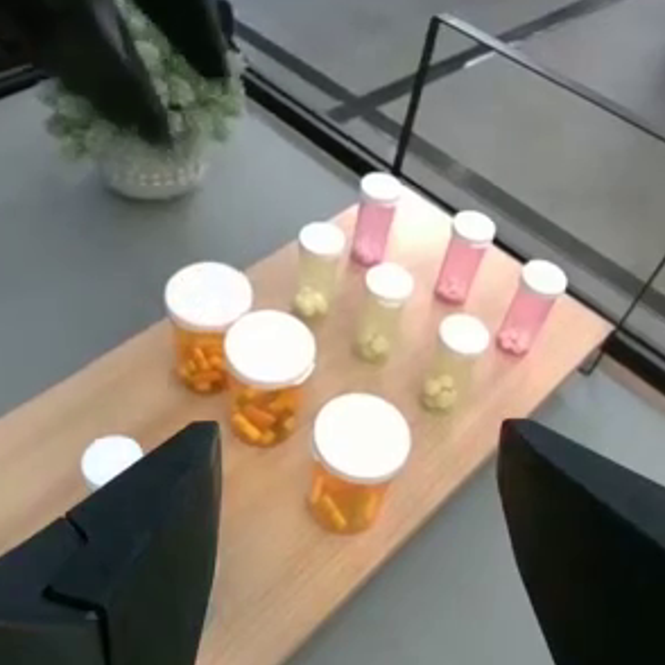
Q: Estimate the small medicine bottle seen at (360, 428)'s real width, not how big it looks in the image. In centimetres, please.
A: 3.8 cm.
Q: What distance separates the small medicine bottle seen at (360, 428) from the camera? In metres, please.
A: 0.340 m.
